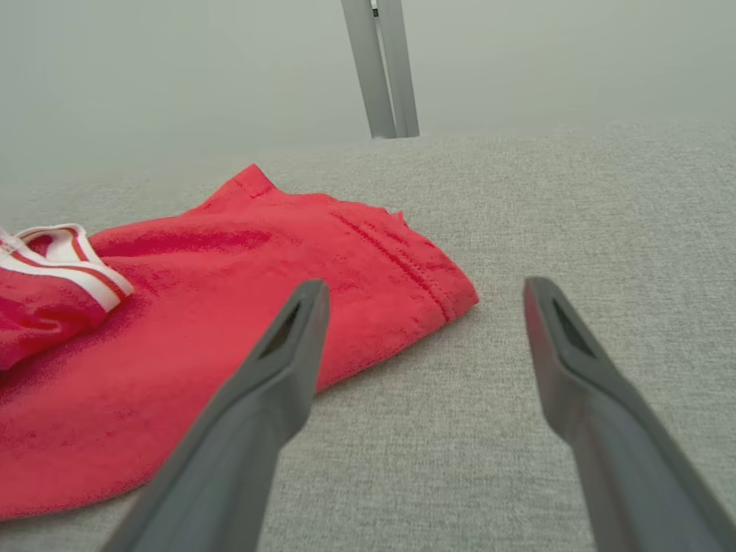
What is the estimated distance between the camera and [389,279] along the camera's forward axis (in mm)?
217

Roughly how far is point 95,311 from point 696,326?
0.258m

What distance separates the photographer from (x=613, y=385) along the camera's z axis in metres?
0.074

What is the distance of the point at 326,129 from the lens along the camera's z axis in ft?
2.431

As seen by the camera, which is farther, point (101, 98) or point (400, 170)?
point (101, 98)

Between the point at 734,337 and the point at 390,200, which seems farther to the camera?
the point at 390,200

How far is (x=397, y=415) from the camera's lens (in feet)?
0.618

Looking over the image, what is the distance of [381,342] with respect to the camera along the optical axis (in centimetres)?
20.2

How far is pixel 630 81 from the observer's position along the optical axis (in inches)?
23.54

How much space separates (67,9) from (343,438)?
0.797 m

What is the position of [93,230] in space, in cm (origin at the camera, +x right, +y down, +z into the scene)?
(-19.2, -3.2, 35.7)

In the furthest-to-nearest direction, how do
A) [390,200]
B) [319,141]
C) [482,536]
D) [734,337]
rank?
[319,141], [390,200], [734,337], [482,536]

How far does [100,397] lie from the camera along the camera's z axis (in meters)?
0.205

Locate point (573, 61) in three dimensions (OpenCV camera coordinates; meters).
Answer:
(0.263, -0.275, 0.598)

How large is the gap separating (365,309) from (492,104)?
1.772 ft

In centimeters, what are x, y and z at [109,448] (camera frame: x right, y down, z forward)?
(-9.8, 6.6, 19.6)

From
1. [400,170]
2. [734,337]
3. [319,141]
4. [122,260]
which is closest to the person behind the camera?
[734,337]

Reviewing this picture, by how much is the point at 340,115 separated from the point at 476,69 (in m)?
0.209

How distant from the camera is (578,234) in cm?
24.7

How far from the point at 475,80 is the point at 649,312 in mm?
524

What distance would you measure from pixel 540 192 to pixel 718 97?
49.4 centimetres

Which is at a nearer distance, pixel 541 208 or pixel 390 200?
pixel 541 208

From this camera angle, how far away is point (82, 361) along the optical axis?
8.78 inches
